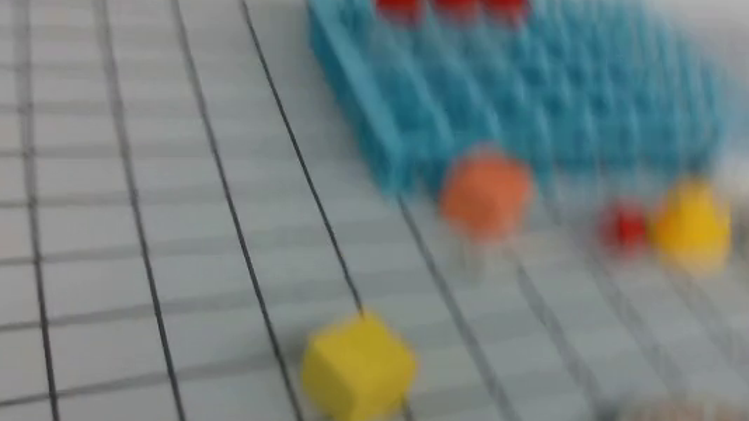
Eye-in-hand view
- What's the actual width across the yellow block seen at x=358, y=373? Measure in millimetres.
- 49 mm or so.
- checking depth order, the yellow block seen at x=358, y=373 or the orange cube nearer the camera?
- The yellow block is closer.
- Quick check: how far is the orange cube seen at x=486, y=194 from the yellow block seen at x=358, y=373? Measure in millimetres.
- Roughly 143 mm in a straight line.
